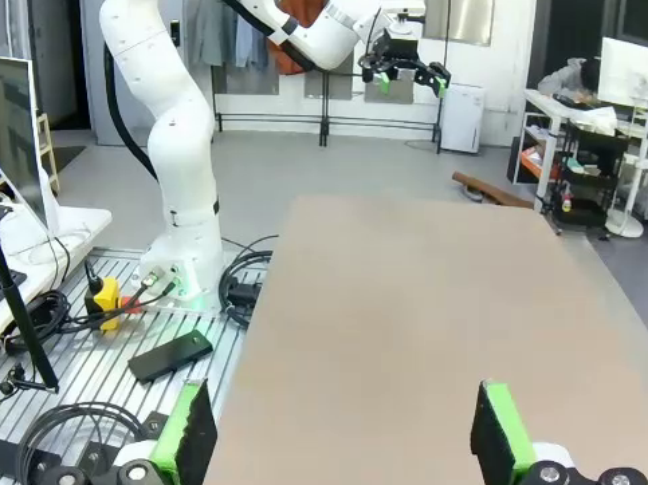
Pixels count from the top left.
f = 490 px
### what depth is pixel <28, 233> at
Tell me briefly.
I'd estimate 1109 mm.

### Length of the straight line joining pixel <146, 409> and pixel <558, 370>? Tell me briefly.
Straight line: 646 mm.

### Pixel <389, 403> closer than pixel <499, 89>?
Yes.

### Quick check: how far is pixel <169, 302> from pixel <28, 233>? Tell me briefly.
The distance is about 473 mm.

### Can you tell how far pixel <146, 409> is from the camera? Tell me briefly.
Roughly 757 mm.

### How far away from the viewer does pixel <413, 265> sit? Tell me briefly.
About 840 mm from the camera.

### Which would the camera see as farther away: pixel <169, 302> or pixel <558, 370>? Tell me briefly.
Looks like pixel <169, 302>.

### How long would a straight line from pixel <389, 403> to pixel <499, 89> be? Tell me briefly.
About 4131 mm apart.

